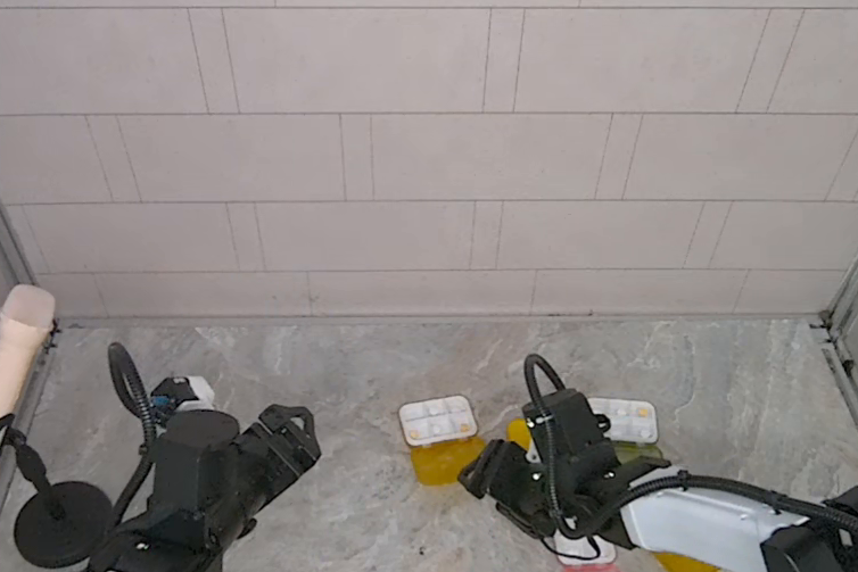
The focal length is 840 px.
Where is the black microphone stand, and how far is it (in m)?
(59, 525), 0.987 m
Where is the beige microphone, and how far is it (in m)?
(27, 312), 0.794 m
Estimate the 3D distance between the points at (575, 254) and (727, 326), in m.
0.257
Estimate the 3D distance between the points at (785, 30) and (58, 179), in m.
0.897
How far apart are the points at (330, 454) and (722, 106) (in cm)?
64.6
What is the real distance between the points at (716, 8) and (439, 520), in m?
0.659
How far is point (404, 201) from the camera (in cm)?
111.5
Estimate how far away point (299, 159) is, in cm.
106.1
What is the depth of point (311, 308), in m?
1.256
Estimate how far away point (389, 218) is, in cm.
113.9
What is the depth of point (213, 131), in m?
1.029
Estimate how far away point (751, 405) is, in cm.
112.8
